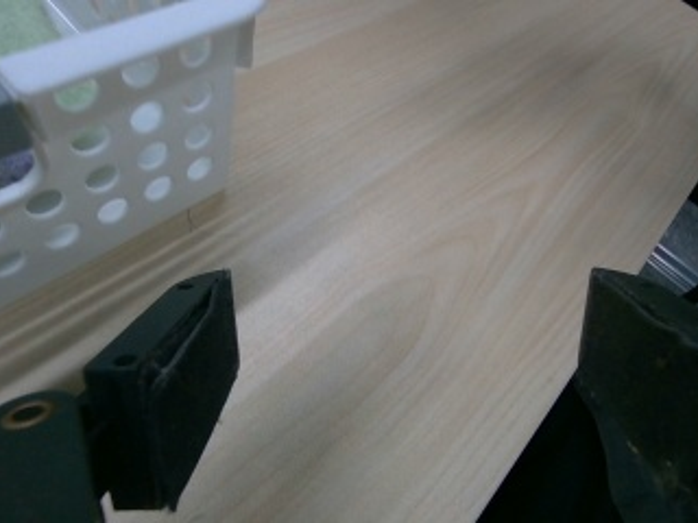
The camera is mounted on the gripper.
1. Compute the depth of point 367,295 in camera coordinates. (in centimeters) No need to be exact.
17 cm
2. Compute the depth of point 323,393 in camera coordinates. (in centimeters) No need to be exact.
15 cm
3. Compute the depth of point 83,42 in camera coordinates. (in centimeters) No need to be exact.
9 cm
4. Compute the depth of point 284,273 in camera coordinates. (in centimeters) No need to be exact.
17 cm
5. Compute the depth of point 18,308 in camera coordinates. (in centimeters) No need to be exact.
14 cm
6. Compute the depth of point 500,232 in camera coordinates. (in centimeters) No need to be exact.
20 cm
